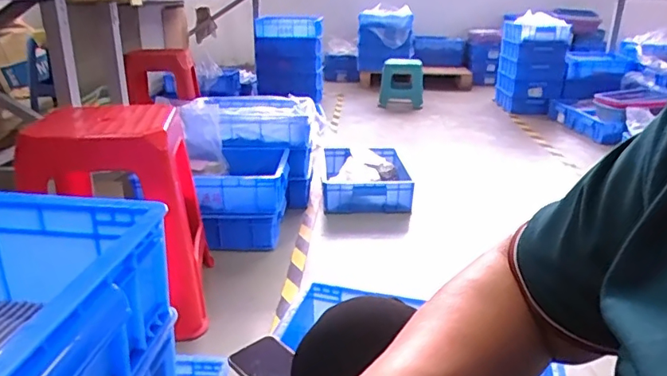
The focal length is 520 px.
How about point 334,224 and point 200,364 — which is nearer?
point 200,364

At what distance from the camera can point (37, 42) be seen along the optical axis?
233.4 cm

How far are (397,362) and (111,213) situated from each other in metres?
0.267

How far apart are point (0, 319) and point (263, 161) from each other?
46.26 inches

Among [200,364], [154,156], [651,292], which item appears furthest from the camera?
[154,156]

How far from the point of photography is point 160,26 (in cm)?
269.6

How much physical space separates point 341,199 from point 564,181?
119.0cm

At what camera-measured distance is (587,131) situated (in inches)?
96.61

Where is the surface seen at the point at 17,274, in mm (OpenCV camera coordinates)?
(-276, 76, 453)

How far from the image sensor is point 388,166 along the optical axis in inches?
71.20

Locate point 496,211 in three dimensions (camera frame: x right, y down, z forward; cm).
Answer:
(74.6, 10.8, 237.3)

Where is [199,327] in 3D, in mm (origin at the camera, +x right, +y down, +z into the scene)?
(-285, 297, 1099)

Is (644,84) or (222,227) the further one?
(644,84)

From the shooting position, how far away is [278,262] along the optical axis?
1399 millimetres

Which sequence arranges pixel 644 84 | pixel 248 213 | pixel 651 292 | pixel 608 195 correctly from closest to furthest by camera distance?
pixel 651 292
pixel 608 195
pixel 248 213
pixel 644 84

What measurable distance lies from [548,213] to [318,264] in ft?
5.658

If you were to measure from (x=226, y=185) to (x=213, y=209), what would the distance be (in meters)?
0.077

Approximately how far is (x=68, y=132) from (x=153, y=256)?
0.648 meters

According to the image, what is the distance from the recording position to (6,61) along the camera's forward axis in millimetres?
2365

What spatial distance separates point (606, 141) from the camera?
7.668ft

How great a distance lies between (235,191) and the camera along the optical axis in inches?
53.50

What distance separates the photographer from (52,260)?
1.460 ft

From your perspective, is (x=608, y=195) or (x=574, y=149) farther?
(x=574, y=149)
